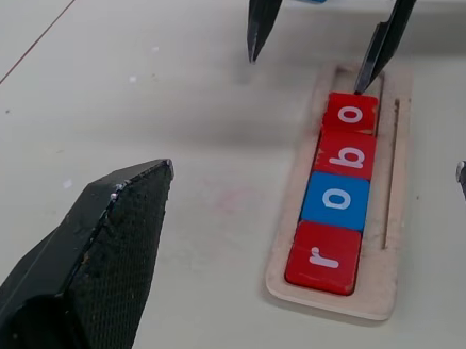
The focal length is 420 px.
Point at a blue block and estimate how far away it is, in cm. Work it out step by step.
Position in the image: (335, 200)
Opposite edges: (306, 193), (366, 206)
Apparent span = √((366 - 306)² + (206 - 193)²) = 61 px
Real span ≈ 3.1 cm
Distance = focal length · real span / apparent span = 420 · 3.1 / 61 = 21.3 cm
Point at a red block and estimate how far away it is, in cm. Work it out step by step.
Position in the image: (323, 255)
Opposite edges: (291, 251), (357, 264)
Apparent span = √((357 - 291)² + (264 - 251)²) = 67 px
Real span ≈ 3.1 cm
Distance = focal length · real span / apparent span = 420 · 3.1 / 67 = 19.4 cm
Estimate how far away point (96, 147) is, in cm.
25.0
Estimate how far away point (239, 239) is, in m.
0.210
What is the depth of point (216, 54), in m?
0.300
